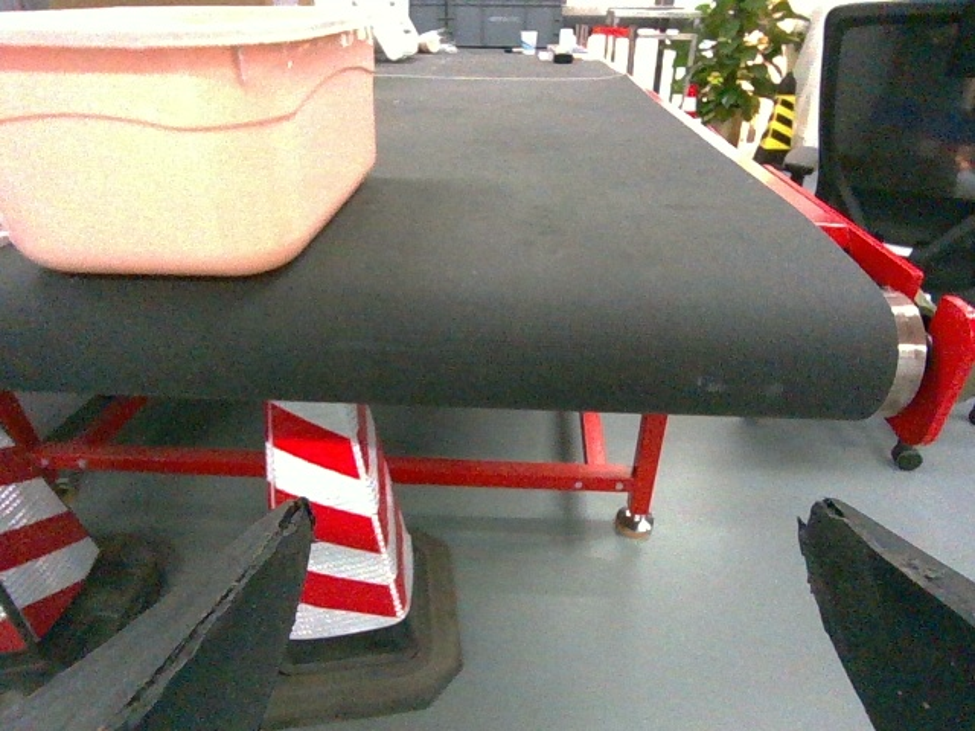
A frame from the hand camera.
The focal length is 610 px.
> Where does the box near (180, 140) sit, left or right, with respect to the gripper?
left
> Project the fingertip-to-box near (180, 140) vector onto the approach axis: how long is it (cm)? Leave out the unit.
27.4
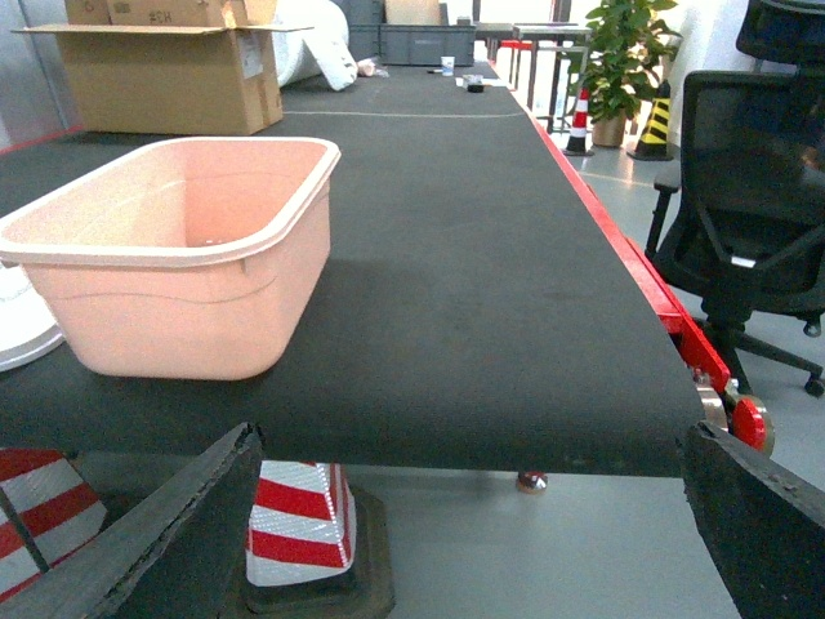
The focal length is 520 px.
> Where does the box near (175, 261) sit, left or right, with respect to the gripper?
left
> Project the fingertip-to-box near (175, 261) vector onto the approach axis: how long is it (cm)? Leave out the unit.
26.3
